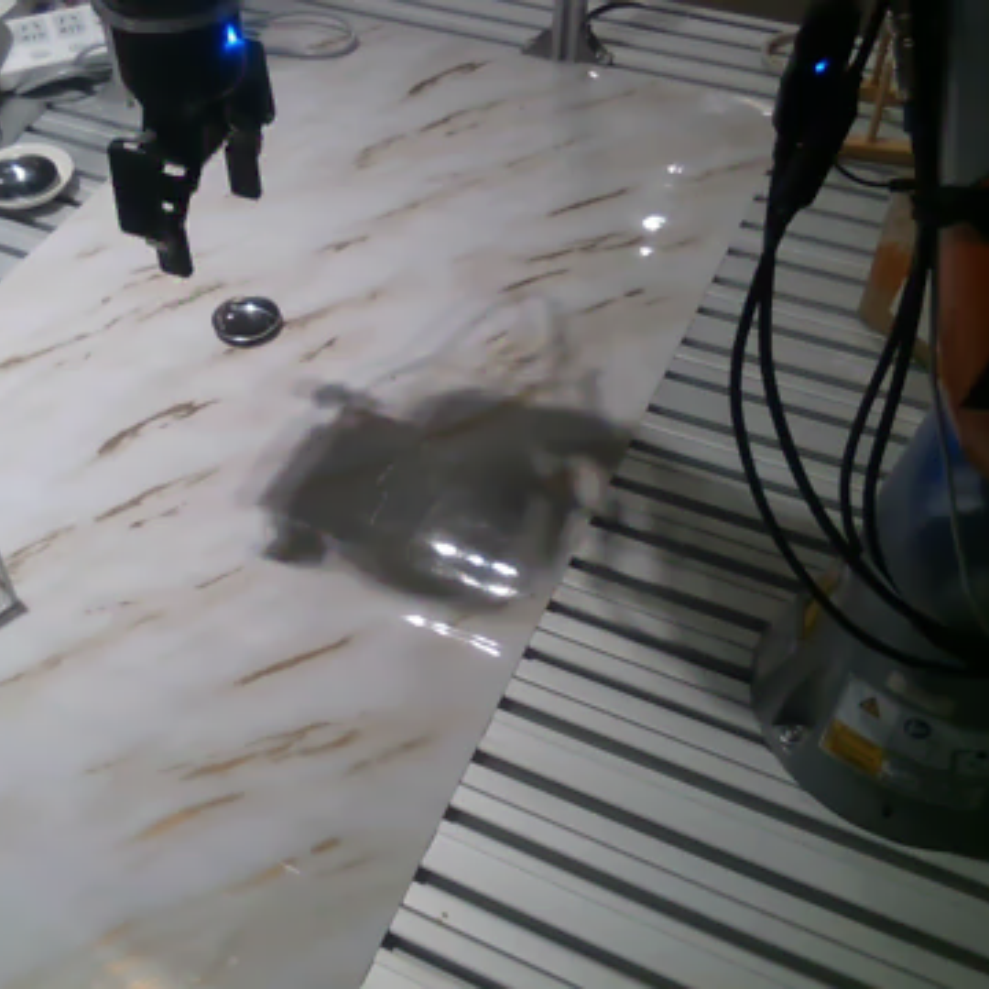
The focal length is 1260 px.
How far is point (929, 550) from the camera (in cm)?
67.8
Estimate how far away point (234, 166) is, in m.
0.85
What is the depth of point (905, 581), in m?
0.68
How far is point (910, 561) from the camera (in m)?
0.68
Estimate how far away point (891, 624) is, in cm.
69.5
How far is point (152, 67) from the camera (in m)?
0.72
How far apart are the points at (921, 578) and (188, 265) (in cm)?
47.4
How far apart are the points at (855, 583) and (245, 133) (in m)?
0.47
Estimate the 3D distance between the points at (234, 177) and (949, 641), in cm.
53.2
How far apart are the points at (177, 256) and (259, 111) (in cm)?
11.8
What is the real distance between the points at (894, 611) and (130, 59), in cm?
52.9
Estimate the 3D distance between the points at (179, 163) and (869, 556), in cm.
46.7
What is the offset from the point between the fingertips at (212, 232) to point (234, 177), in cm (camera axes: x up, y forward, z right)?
4.0, 1.4, 1.3
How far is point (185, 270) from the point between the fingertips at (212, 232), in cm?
4.8
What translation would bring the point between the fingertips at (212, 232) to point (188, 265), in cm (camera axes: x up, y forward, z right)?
-2.9, -3.8, -1.1
